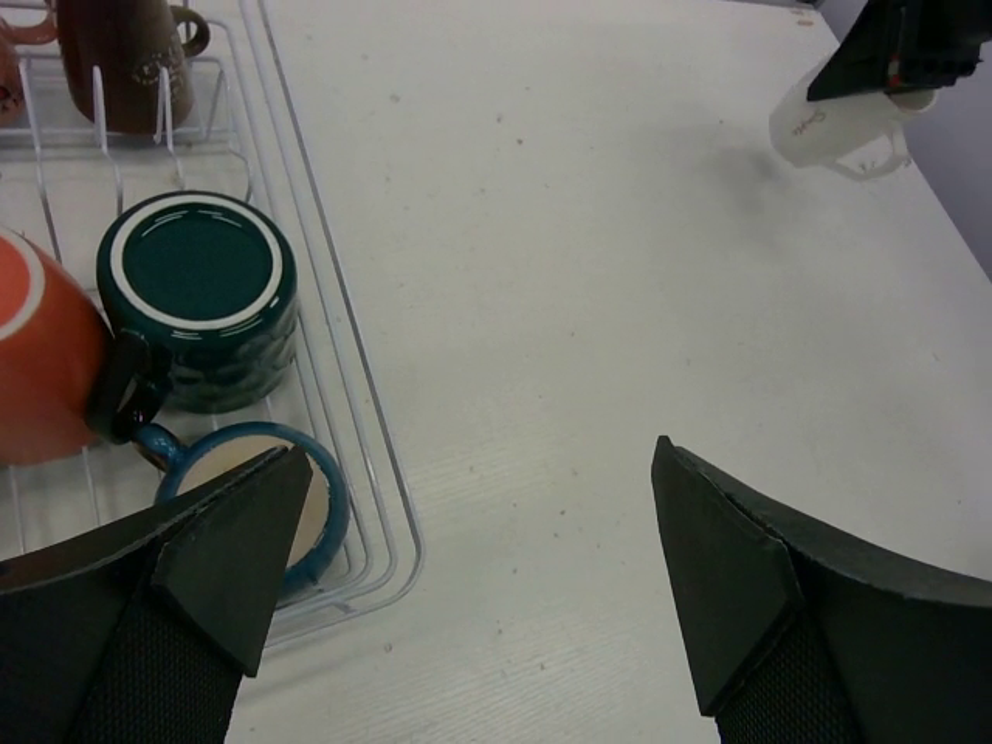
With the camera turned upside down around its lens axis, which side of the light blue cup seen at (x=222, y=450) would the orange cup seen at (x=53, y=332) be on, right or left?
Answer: right
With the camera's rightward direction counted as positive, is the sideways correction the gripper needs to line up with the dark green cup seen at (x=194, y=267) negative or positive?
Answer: negative
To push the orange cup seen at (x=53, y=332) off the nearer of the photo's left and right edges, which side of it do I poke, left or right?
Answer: right
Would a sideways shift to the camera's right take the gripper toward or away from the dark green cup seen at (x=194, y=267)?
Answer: away from
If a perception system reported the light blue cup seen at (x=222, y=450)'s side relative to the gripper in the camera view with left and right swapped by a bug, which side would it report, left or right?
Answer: right
